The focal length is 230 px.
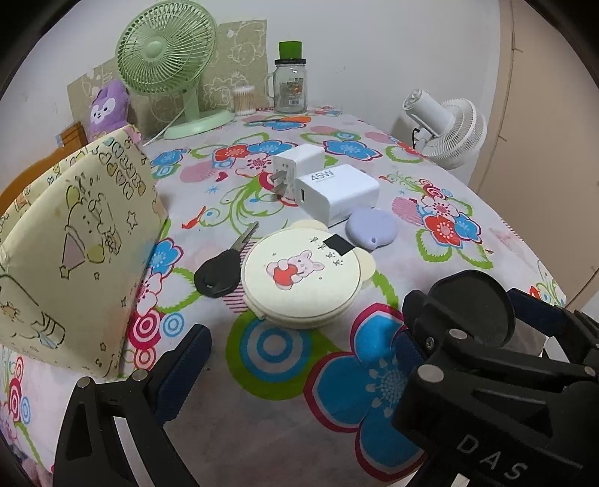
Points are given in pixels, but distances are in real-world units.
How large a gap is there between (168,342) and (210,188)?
16.8cm

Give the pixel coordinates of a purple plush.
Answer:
[106, 109]

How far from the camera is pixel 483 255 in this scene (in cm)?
15.5

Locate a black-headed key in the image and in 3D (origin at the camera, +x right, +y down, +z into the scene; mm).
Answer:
(218, 275), at (-53, 9, 141)

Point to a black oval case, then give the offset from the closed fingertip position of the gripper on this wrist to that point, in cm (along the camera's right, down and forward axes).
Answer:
[474, 303], offset (9.8, -1.1, -2.8)

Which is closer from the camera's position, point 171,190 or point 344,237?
point 344,237

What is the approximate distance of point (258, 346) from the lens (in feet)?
0.371

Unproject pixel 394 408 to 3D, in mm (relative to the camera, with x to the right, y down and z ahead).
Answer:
(45, 71, 89)

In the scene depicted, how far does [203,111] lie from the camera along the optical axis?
492 mm

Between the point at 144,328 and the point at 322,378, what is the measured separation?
11.2 cm

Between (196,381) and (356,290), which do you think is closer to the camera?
(196,381)

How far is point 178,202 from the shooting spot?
0.208m

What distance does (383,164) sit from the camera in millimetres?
260

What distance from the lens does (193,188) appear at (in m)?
0.223

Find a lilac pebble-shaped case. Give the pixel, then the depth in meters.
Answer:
(371,226), 0.161 meters

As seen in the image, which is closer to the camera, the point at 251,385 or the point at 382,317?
the point at 251,385

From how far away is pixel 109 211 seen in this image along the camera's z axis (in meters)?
0.099

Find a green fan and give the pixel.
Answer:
[169,63]

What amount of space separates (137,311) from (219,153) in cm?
25.2

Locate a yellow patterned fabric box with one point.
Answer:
(72,247)

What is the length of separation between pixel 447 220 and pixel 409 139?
30.49 inches

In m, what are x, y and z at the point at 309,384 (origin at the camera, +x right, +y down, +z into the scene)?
(0.003, 0.059, 0.100)

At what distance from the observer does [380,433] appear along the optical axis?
3.18 inches
